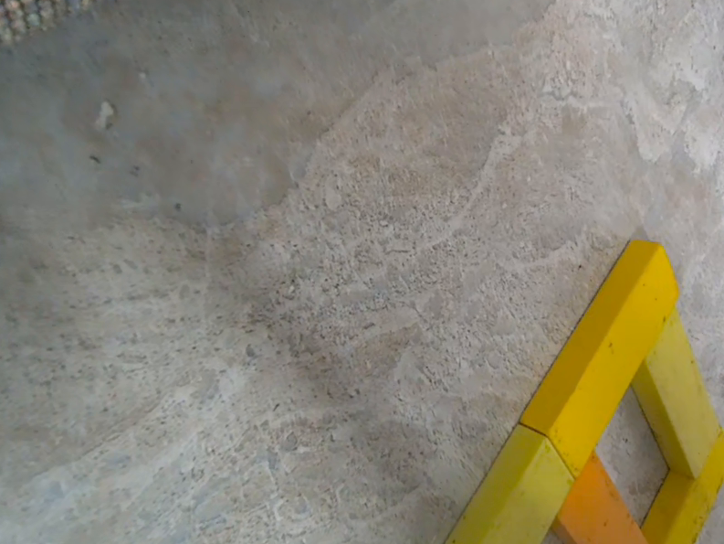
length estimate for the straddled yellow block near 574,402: 0.09m
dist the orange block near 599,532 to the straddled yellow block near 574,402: 0.06m
